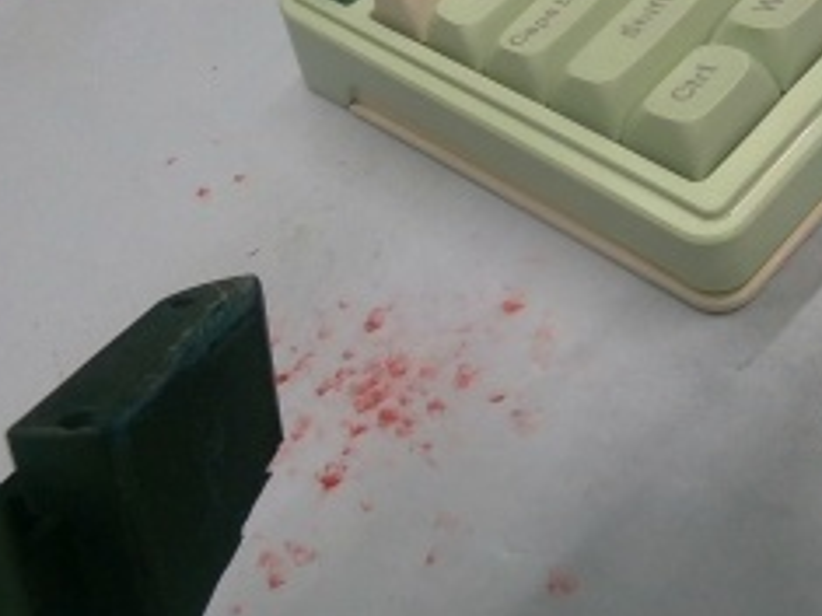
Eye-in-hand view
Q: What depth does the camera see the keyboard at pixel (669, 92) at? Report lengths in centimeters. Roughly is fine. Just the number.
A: 13
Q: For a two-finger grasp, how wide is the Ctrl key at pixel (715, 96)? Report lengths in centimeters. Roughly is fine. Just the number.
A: 2
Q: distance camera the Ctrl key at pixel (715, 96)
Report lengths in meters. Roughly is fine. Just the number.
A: 0.13
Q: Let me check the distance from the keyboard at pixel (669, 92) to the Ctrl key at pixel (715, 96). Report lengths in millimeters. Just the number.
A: 8
